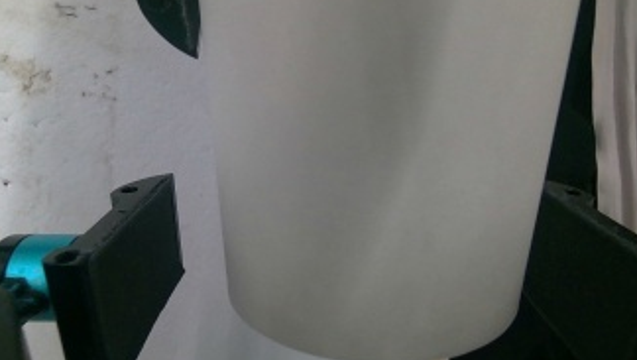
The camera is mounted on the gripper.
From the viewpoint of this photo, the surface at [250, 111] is sixty-six millimetres away.
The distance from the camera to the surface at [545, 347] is three hundred thirty-four millimetres.
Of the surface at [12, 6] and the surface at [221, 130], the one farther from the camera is the surface at [12, 6].
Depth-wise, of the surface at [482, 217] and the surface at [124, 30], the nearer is the surface at [482, 217].
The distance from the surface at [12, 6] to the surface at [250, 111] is one hundred sixty-five millimetres.
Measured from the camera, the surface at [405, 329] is sixty-eight millimetres away.
